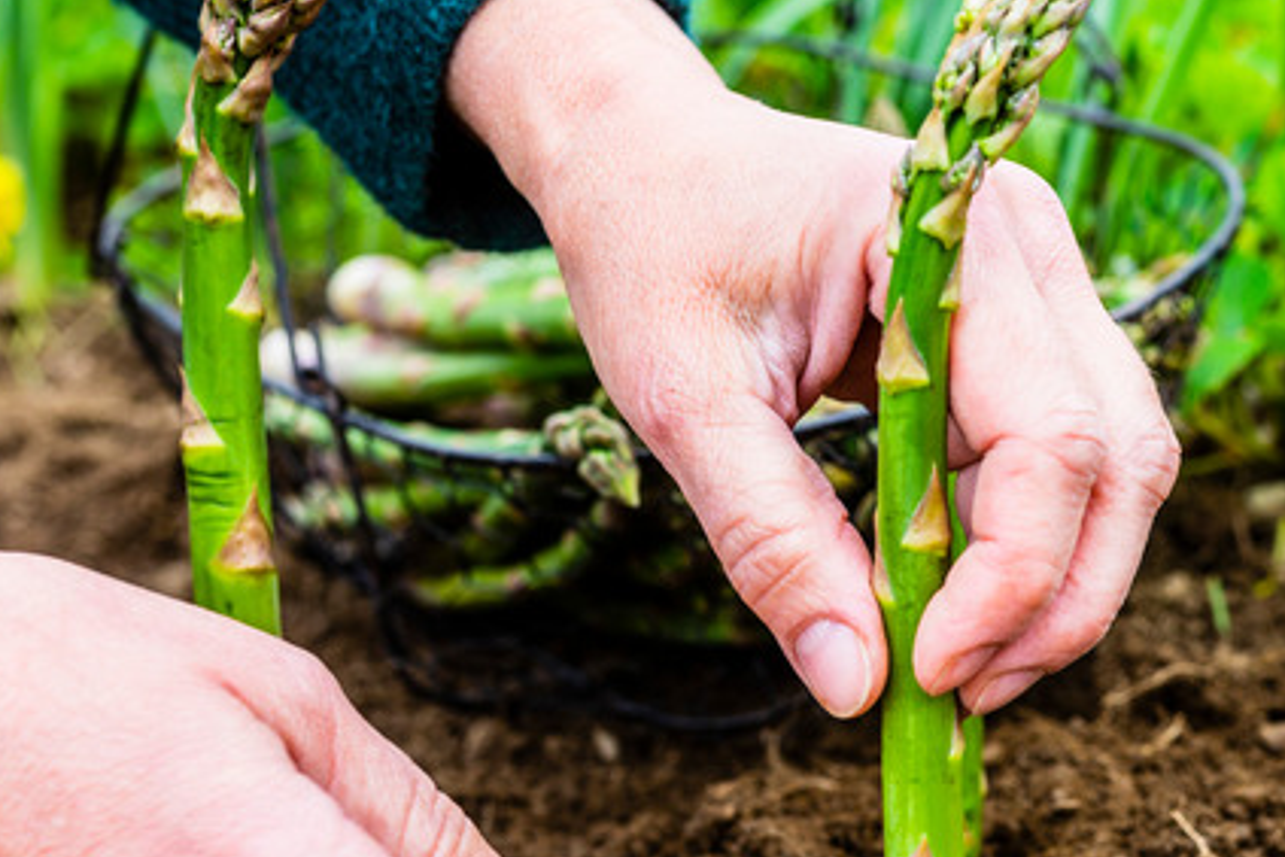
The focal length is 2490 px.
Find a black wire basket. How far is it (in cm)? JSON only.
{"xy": [542, 502], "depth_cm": 50.9}
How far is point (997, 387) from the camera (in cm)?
35.7
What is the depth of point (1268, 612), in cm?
56.4
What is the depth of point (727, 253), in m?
0.38
